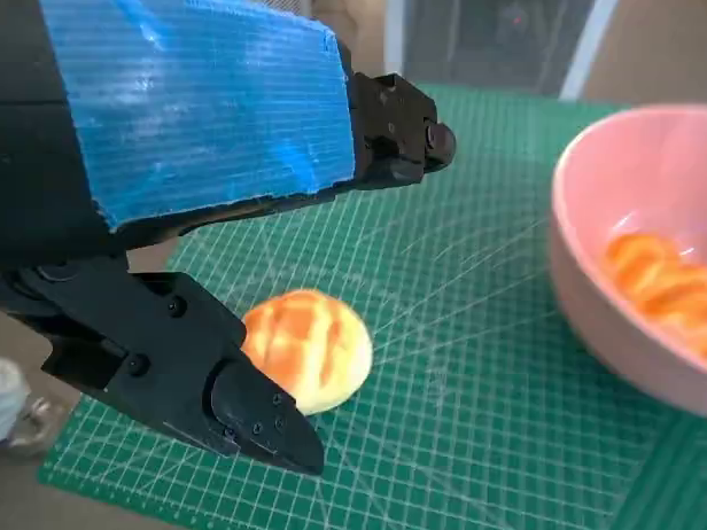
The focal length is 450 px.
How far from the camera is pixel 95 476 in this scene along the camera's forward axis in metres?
0.244

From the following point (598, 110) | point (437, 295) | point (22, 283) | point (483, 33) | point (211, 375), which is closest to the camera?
point (22, 283)

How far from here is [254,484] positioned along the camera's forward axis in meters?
0.240

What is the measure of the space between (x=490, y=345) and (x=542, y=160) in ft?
0.634

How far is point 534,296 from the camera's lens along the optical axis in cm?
30.6

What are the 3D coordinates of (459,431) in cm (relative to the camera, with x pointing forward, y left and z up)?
(25.3, -6.0, -9.4)

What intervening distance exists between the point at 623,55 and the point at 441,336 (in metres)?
1.782

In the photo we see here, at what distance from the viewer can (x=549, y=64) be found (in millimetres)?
1154

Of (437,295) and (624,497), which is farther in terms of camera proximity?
(437,295)

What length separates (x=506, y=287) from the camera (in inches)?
12.27

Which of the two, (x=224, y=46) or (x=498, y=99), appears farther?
(x=498, y=99)

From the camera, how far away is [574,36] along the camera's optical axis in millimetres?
1102

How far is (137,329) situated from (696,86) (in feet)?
6.249

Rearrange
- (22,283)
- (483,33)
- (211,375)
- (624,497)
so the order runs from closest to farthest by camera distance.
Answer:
(22,283), (211,375), (624,497), (483,33)

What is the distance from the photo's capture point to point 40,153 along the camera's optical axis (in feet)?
0.160

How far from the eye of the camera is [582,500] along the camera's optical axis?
229mm

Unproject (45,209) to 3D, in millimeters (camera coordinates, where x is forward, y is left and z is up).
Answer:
(50, 35, 6)

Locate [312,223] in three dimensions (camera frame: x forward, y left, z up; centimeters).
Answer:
(35.4, 3.2, 3.3)

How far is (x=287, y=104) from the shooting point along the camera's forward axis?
0.239ft

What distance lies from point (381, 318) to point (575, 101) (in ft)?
1.029

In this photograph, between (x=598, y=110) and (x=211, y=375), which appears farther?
(x=598, y=110)

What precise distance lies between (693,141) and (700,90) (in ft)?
5.115

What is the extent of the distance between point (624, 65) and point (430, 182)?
1.600 metres
